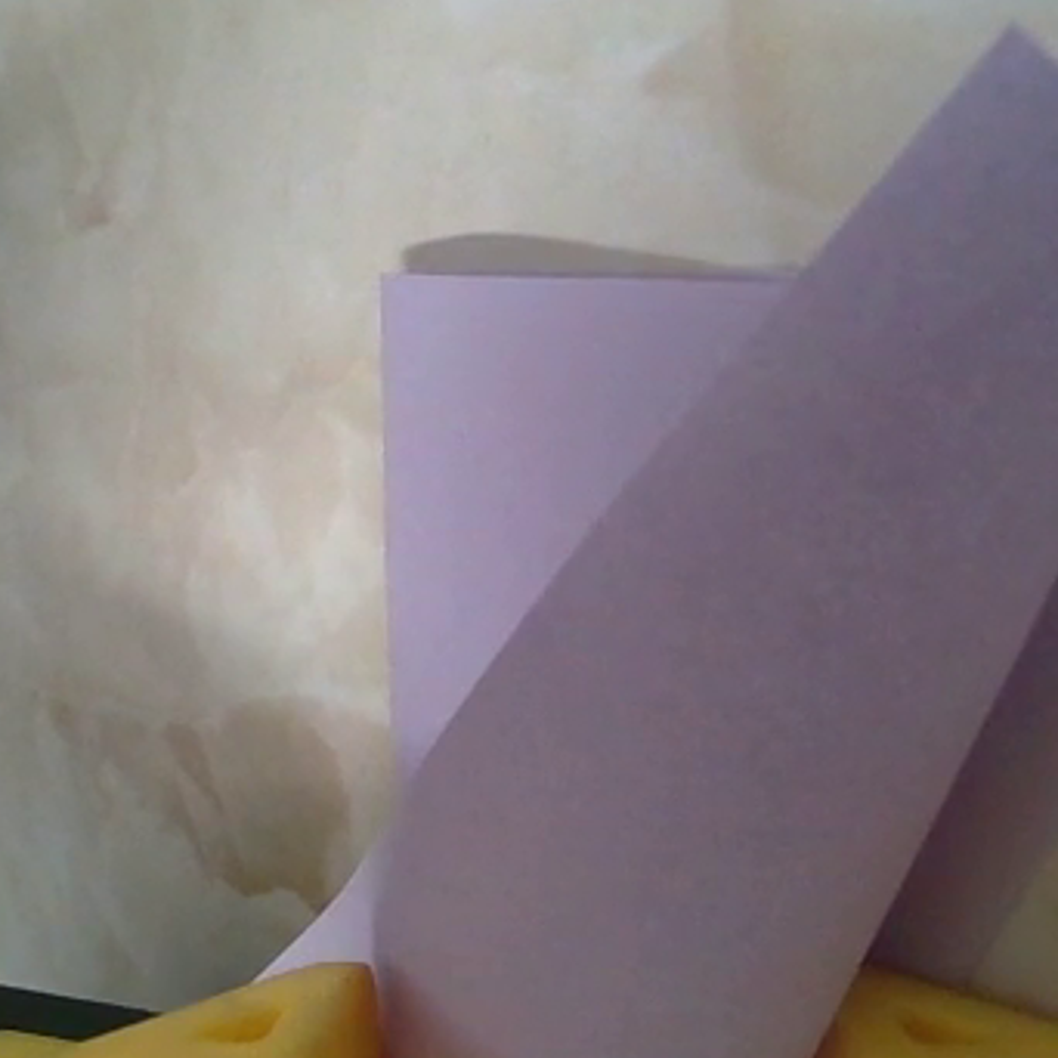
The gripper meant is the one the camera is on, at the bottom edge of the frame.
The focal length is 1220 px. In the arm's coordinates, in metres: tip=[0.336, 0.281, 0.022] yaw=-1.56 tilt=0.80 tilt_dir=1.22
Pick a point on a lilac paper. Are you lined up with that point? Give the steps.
Lilac paper: pixel (626, 911)
Spot straight below the gripper: (602, 1026)
Offset right in the image ≈ 0.007 m
Offset up in the image ≈ 0.014 m
Image right, in the arm's axes = (cos(yaw), sin(yaw)) = (cos(-1.56), sin(-1.56)) = (0.011, -1.000)
Image up, in the arm's axes = (-sin(yaw), cos(yaw)) = (1.000, 0.011)
Move = offset right × image right + offset up × image up = 0.007 × (0.011, -1.000) + 0.014 × (1.000, 0.011) = (0.014, -0.007) m
Goal = tip + move = (0.336, 0.281) + (0.014, -0.007) = (0.350, 0.274) m
Distance to move = √(0.014² + (-0.007)²) = 0.016 m
Lined up (within 0.02 m)? 0.016 < 0.02, so yes
